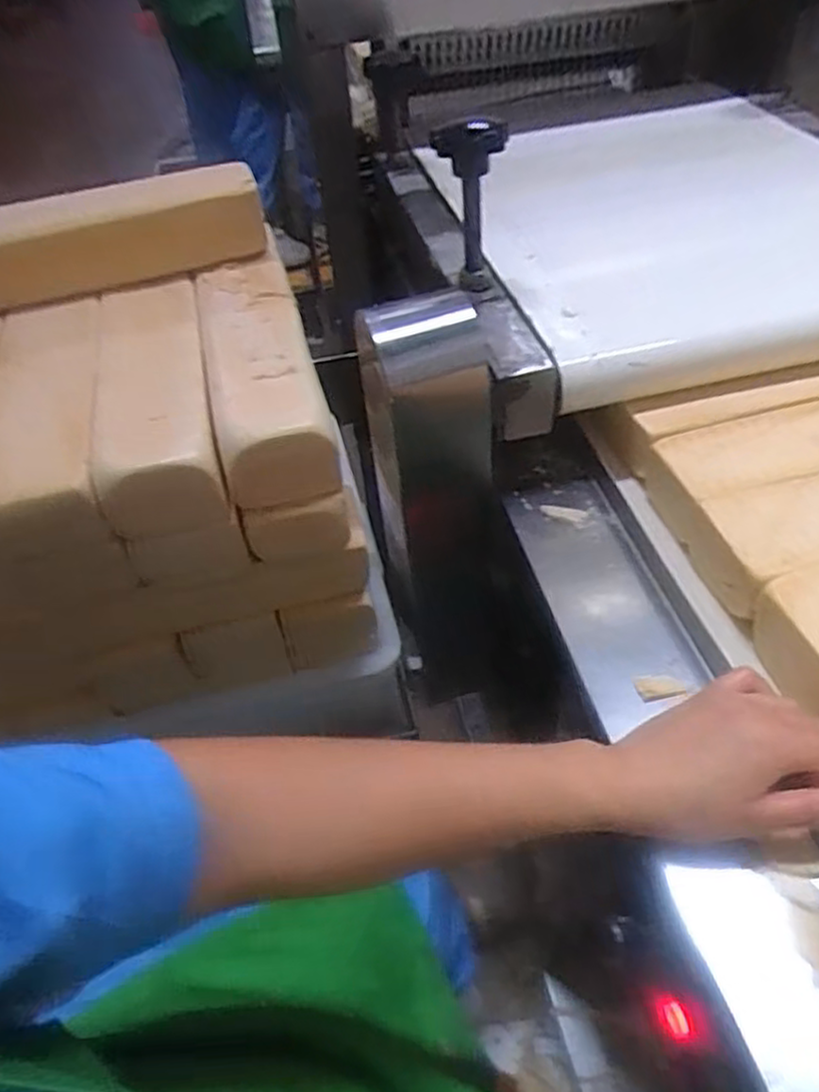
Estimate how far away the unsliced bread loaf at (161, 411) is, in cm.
57.2
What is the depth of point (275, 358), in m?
0.547
